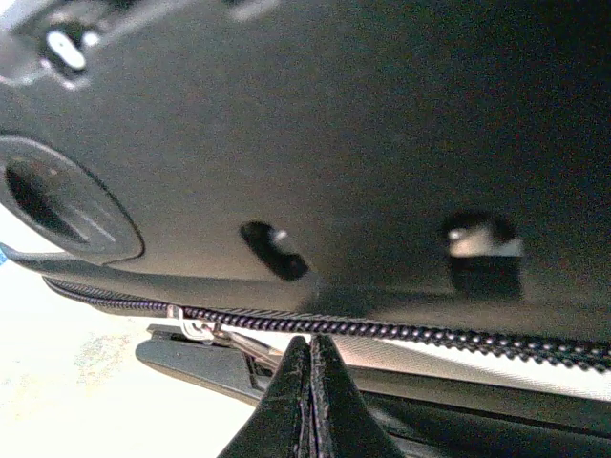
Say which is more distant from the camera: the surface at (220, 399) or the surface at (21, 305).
The surface at (21, 305).
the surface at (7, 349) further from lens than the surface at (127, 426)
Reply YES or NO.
YES.
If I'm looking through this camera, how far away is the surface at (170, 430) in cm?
About 19.5 centimeters.
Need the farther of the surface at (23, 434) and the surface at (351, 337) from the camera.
The surface at (23, 434).
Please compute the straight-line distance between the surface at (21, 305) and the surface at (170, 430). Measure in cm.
About 26.1 centimeters.
